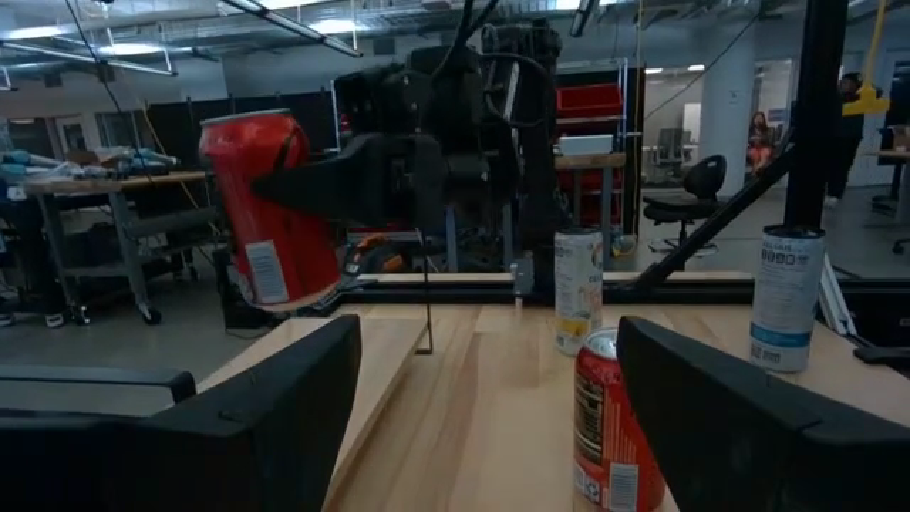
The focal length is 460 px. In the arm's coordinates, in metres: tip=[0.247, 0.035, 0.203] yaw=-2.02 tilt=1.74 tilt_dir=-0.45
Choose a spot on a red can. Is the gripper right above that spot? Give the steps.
Red can: pixel (253, 142)
Where the gripper would land: below the picture
Gap right in the picture ≈ -0.126 m
Gap up in the picture ≈ 0.165 m
Picture right, in the arm's axes = (cos(yaw), sin(yaw)) = (cos(-2.02), sin(-2.02)) = (-0.434, -0.901)
Picture up, in the arm's axes = (-sin(yaw), cos(yaw)) = (0.901, -0.434)
Move = gap right × picture right + gap up × picture up = -0.126 × (-0.434, -0.901) + 0.165 × (0.901, -0.434) = (0.203, 0.042) m
Goal = tip + move = (0.247, 0.035) + (0.203, 0.042) = (0.450, 0.077) m
Distance to move = √(0.203² + 0.042²) = 0.207 m
Lined up (within 0.02 m)? 0.207 ≥ 0.02, so no
